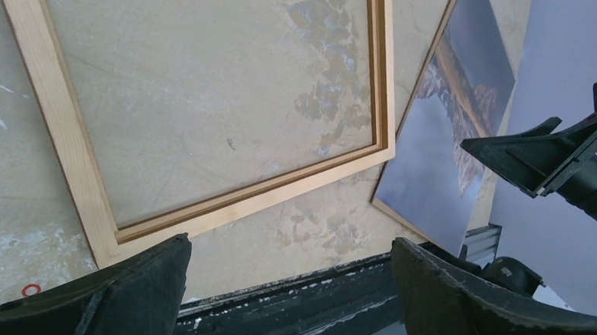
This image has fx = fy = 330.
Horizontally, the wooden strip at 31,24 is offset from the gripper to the left.
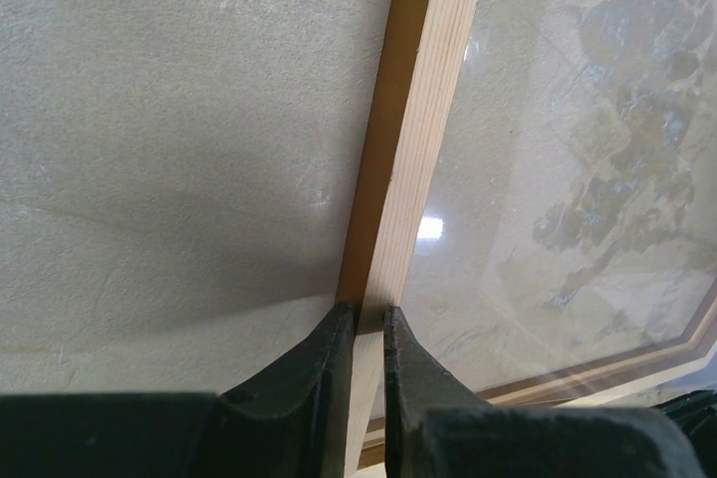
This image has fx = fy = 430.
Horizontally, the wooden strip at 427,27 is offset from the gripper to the right.
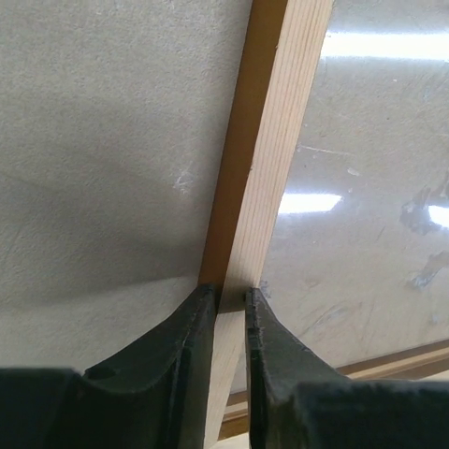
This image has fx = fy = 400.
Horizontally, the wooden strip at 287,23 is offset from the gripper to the right.
